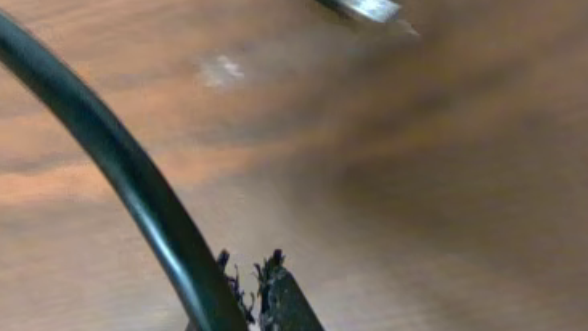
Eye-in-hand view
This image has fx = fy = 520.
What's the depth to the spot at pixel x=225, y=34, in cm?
20.5
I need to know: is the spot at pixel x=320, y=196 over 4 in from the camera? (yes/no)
yes
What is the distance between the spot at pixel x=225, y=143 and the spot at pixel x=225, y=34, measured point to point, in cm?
4.5
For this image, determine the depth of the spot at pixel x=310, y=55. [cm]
20.0
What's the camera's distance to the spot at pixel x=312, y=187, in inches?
7.6
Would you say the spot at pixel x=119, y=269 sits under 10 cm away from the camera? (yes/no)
no
